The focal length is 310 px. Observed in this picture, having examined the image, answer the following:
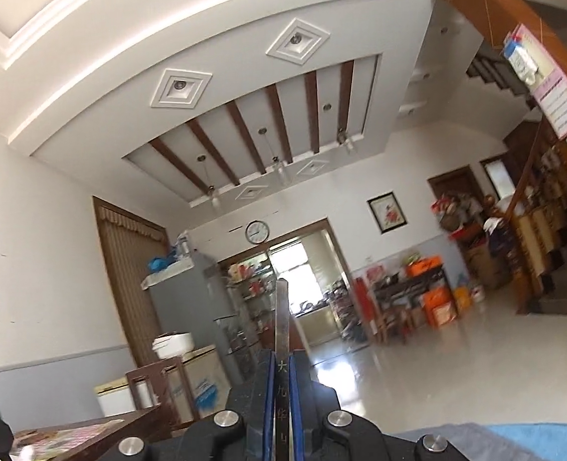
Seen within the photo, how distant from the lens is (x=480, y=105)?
3.710 m

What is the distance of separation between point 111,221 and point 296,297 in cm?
274.8

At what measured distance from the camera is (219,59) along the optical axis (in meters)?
1.849

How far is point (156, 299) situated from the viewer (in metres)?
2.679

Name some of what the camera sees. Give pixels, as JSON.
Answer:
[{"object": "upright chopstick", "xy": [282, 324]}]

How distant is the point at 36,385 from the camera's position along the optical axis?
3.486 ft

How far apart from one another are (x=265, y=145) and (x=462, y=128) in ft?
11.047

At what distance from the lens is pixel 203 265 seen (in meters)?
2.877

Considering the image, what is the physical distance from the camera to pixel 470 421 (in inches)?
44.16

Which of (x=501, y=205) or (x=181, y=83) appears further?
(x=501, y=205)

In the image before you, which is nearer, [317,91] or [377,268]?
[317,91]

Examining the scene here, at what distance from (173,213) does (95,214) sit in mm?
1456

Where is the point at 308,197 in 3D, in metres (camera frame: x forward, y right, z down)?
(4.423, 0.358, -0.470)

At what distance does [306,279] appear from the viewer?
438.0 centimetres

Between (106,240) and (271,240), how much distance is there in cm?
242.3

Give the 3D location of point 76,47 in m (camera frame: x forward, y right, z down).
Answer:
(1.253, -1.157, -1.117)

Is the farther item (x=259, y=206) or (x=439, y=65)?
(x=259, y=206)

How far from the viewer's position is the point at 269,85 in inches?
92.95
